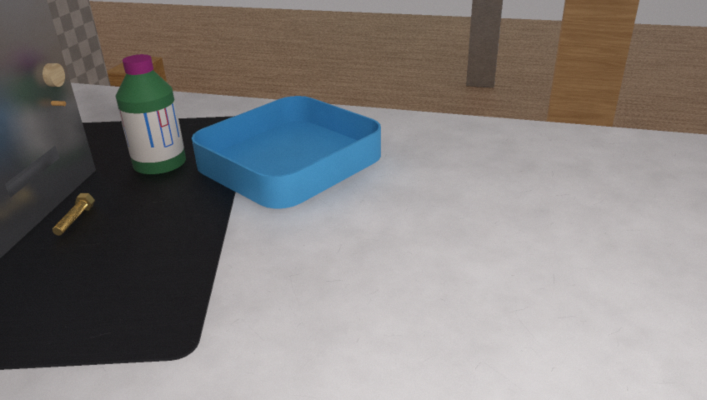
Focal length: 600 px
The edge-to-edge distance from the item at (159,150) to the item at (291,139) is 18 mm.
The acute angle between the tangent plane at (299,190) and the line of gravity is 0°.
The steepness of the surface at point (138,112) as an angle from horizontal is 89°.
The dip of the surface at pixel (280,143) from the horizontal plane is 0°.
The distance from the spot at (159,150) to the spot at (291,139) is 161 mm.
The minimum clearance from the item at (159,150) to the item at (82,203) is 75 mm.
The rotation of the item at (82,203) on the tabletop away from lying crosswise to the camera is 84°.
